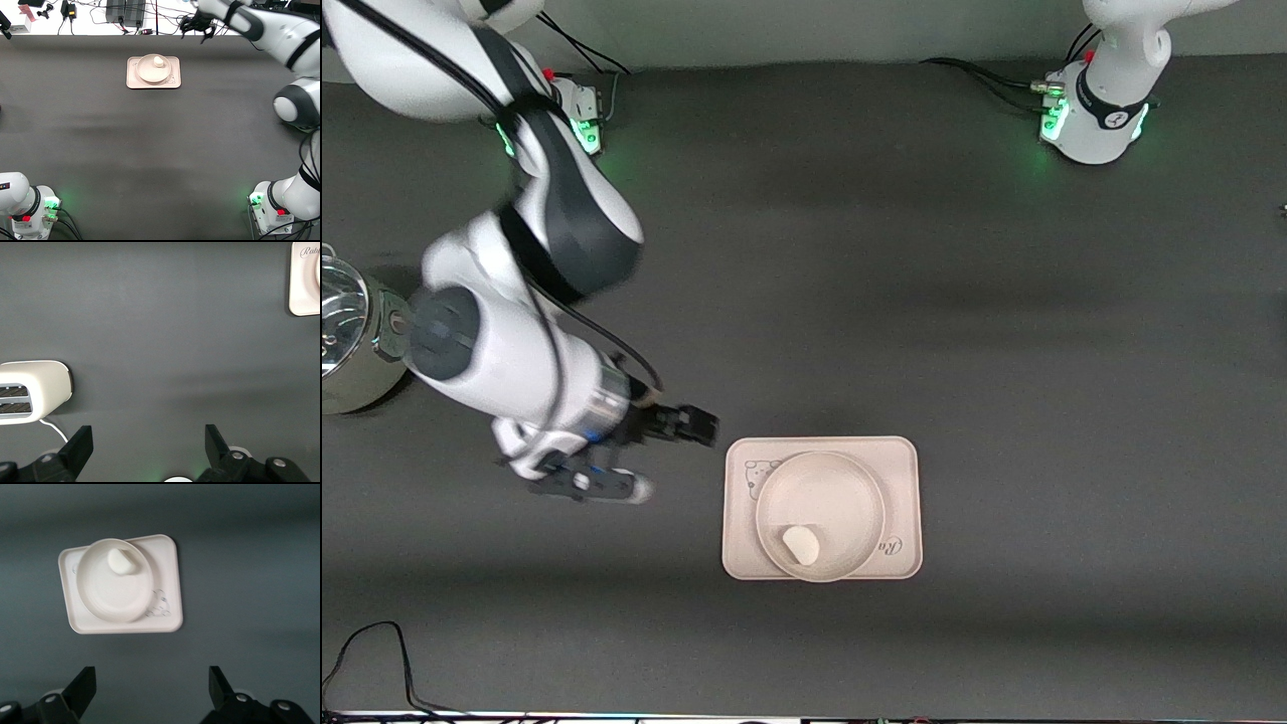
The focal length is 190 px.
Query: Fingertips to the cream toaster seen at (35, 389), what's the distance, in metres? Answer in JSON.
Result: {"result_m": 0.406}
